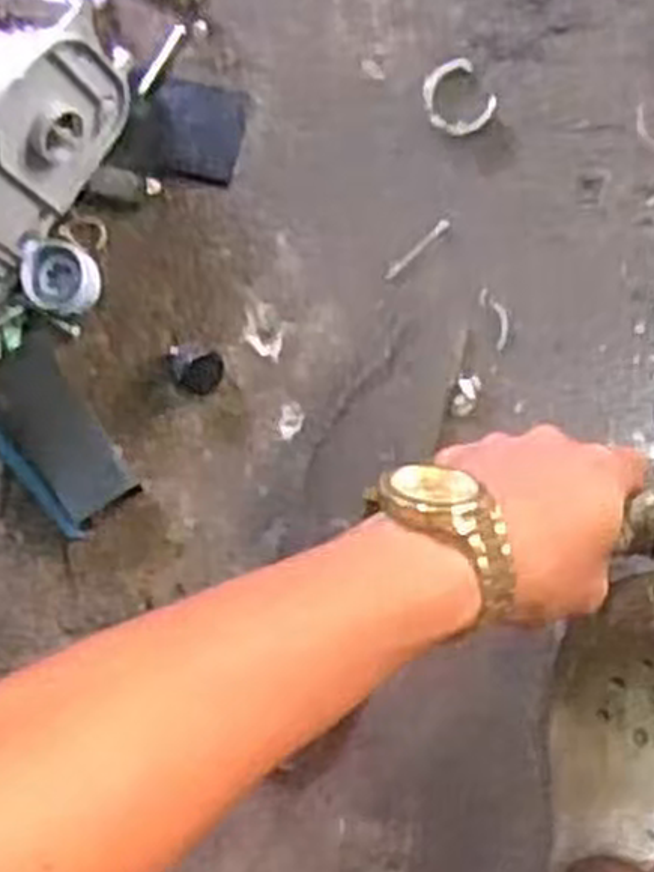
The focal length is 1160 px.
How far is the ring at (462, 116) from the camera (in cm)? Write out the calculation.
Edges: (433, 69), (480, 134)
Physical size ≈ 4.1 cm
Apparent size = √((480 − 433)² + (134 − 69)²) = 80 px
Depth = focal length × physical size ÷ apparent size = 1160 × 4.1 ÷ 80 = 59.5 cm
